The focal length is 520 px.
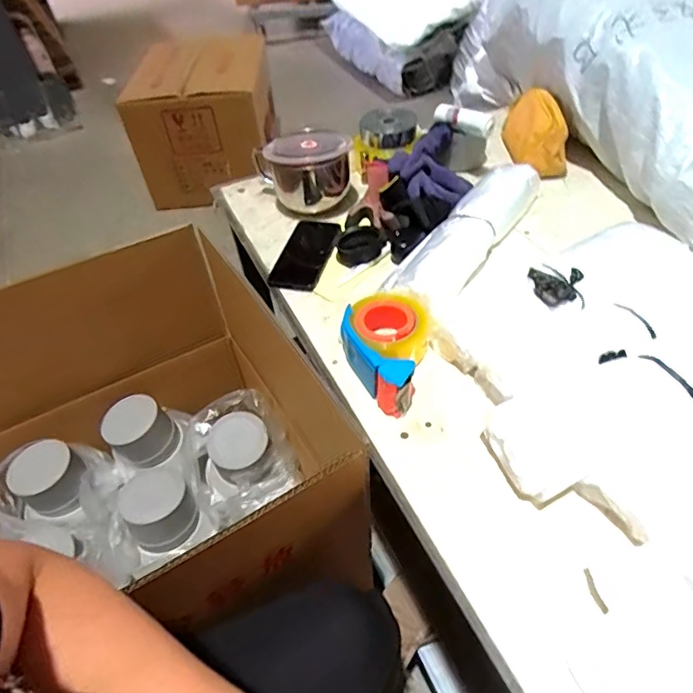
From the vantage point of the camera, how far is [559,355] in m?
0.602

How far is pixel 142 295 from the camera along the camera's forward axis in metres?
0.839

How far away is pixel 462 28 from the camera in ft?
7.218

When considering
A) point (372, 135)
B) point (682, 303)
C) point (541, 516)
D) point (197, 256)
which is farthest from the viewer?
point (372, 135)

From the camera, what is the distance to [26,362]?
2.653ft

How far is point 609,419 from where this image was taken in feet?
1.794

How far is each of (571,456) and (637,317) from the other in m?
0.226

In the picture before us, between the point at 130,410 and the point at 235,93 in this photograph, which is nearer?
the point at 130,410

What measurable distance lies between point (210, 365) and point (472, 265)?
538 millimetres

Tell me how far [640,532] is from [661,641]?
3.49 inches

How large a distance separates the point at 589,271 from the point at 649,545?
35.8cm

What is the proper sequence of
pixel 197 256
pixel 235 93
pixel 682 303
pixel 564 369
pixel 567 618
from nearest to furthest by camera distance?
pixel 567 618 < pixel 564 369 < pixel 682 303 < pixel 197 256 < pixel 235 93

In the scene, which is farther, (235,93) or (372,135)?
(235,93)

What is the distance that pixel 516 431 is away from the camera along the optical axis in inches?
21.13

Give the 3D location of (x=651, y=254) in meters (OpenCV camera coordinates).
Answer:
(0.431, -0.130, 0.727)

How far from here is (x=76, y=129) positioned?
7.724 feet

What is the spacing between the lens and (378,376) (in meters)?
0.588

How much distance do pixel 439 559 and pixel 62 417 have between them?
0.718m

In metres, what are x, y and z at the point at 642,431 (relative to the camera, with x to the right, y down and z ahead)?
(0.308, 0.088, 0.535)

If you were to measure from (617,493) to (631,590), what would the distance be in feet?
0.280

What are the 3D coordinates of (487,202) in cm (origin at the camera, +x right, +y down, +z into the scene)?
(22.3, -22.8, 81.7)

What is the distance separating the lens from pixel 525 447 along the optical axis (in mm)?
526

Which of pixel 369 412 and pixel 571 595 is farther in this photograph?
pixel 369 412
